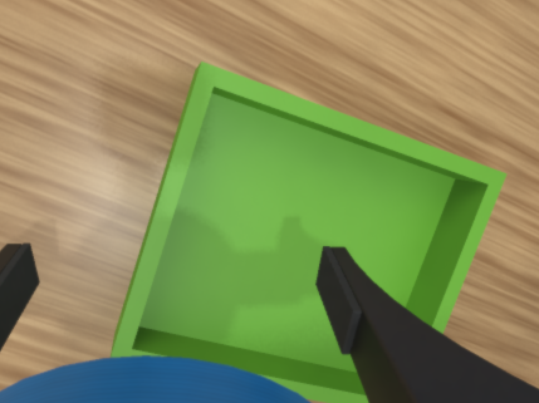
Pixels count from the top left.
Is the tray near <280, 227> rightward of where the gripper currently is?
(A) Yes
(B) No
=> (A)
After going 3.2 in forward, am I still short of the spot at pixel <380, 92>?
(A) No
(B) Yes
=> (A)
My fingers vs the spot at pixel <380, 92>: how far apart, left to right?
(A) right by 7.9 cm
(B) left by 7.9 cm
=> (A)
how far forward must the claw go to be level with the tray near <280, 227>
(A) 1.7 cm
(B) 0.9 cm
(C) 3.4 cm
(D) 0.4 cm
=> (C)
